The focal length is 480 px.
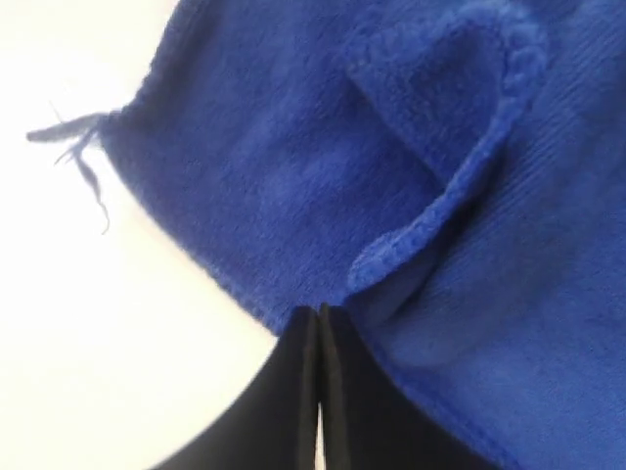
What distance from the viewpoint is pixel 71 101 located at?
0.175 metres

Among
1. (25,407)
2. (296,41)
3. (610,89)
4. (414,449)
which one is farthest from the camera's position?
(25,407)

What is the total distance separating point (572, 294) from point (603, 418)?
0.037 meters

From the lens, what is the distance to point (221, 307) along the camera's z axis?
175 millimetres

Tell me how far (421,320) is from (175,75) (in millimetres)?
105

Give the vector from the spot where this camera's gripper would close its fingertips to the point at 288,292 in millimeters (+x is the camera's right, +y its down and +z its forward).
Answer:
(-9, -6, 40)

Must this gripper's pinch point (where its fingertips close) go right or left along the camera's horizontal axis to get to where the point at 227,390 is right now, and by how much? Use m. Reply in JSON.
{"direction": "left", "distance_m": 0.033}

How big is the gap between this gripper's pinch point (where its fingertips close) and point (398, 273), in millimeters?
28

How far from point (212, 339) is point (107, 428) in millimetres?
76

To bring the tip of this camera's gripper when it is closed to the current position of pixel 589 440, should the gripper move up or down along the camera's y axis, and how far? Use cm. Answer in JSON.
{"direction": "down", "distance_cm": 3.2}

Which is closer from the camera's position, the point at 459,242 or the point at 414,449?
the point at 414,449

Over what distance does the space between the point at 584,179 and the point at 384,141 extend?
0.051 meters

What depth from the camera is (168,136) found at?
16.0cm

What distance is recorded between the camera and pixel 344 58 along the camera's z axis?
136 millimetres

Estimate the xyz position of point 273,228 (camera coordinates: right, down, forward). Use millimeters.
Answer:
(-12, 5, 156)

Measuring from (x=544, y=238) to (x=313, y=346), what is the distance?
0.217 ft

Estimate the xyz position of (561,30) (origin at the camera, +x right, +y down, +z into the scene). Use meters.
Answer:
(0.057, -0.041, 0.110)

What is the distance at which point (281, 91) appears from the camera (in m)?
0.146

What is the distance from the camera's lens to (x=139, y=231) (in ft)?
0.585

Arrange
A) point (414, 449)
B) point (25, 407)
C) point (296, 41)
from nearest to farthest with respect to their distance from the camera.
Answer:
1. point (414, 449)
2. point (296, 41)
3. point (25, 407)

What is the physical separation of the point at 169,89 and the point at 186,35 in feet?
0.057

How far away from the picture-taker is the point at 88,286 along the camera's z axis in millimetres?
193

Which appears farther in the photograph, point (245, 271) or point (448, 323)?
point (245, 271)

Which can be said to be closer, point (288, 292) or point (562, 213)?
point (562, 213)

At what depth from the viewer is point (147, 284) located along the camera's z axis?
18.4cm

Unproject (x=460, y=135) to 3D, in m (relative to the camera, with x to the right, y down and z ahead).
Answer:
(0.038, -0.020, 0.124)

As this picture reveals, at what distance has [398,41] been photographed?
0.126 metres
